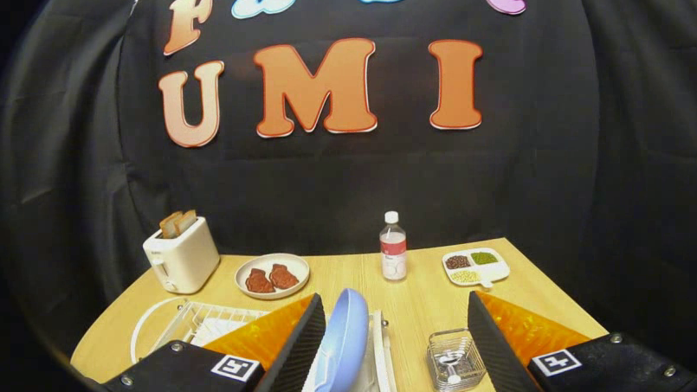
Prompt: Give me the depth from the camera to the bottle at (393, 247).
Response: 57 cm

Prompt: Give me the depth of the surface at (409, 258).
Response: 71 cm

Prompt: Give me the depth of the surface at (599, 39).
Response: 46 cm

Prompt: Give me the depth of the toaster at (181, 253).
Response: 56 cm

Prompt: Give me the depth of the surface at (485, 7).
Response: 58 cm

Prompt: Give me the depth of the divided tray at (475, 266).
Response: 58 cm

